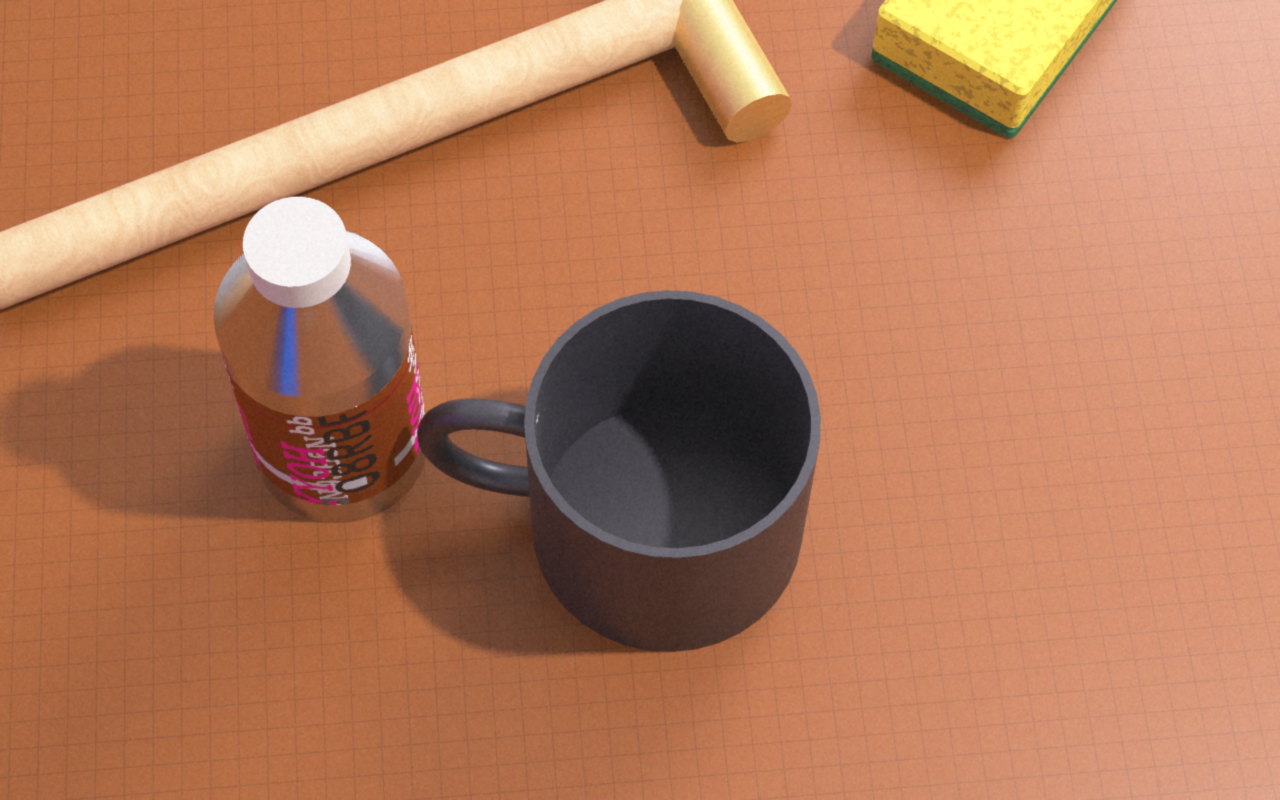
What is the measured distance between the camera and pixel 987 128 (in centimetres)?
89.5

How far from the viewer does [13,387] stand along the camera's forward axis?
2.768 ft

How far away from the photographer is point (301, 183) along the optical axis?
0.86 metres

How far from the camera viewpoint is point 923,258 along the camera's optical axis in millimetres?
870

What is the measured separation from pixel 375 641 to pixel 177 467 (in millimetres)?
94

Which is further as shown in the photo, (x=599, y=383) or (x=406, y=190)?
(x=406, y=190)

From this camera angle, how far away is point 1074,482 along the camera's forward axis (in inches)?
32.75

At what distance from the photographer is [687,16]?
34.87 inches

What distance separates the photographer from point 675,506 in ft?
2.70

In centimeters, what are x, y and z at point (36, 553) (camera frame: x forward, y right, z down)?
(81.6, -20.1, 5.1)

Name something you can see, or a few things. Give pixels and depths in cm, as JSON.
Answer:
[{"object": "bottle", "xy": [322, 363], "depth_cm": 73.1}]

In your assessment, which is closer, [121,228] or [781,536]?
[781,536]

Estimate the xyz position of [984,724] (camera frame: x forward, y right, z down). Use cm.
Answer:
(79.3, 11.2, 10.5)

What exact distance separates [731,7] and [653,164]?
64 mm

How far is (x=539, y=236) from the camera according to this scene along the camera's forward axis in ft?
2.86

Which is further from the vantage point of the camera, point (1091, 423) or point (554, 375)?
point (1091, 423)

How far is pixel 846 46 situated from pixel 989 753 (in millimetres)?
276

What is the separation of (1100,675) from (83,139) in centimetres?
40.8
